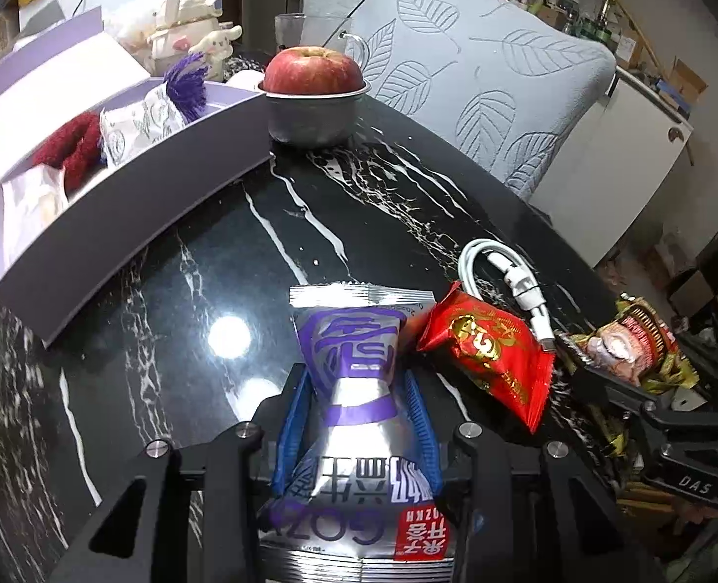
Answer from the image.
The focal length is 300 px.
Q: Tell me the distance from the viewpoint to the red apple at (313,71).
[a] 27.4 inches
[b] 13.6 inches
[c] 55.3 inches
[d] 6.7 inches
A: [d] 6.7 inches
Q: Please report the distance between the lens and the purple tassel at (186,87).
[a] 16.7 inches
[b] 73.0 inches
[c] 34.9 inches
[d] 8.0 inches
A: [d] 8.0 inches
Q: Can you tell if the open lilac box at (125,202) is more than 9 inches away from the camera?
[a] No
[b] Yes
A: [a] No
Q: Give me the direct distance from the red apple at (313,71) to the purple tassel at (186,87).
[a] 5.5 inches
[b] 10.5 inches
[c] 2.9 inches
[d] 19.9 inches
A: [a] 5.5 inches
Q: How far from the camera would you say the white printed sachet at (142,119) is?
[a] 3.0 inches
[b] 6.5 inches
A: [b] 6.5 inches
